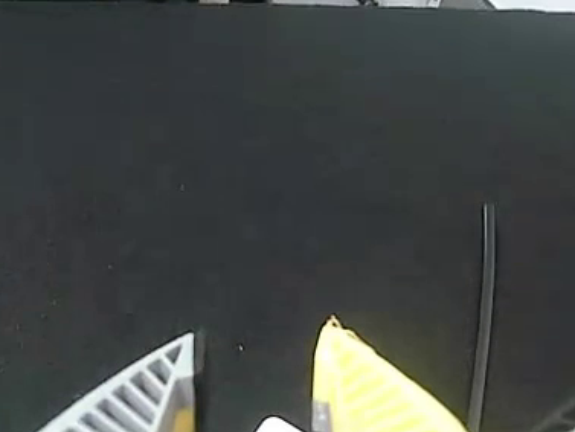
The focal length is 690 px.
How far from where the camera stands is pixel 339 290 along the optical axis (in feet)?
0.86

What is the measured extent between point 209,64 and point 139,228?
11.3 cm

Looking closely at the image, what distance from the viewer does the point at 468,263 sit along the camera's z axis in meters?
0.28

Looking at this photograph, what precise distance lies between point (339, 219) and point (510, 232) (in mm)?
71

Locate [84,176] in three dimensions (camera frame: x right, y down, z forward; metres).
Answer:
(-0.084, -0.016, 0.284)

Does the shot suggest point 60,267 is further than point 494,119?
No

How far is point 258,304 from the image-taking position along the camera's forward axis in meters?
0.25

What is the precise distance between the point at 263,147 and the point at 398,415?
21.7 centimetres

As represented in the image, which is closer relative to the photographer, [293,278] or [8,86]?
[293,278]

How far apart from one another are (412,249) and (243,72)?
12.9cm

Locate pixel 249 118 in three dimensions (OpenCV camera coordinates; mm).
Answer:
(-18, -45, 323)

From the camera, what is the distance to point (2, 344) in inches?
8.99

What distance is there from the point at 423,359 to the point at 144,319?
0.326 ft

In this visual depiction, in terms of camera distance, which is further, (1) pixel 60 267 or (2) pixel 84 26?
(2) pixel 84 26

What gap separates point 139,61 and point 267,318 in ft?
0.53

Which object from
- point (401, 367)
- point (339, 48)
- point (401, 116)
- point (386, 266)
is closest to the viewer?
point (401, 367)

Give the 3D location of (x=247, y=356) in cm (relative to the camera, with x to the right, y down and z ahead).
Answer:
(-1.4, 4.8, 23.7)

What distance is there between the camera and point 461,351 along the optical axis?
251 mm

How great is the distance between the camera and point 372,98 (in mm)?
345

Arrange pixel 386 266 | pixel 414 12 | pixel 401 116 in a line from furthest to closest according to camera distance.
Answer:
pixel 414 12
pixel 401 116
pixel 386 266

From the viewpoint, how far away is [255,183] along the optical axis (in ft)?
0.97

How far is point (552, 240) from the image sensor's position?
0.29 meters

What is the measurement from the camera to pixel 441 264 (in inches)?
10.91
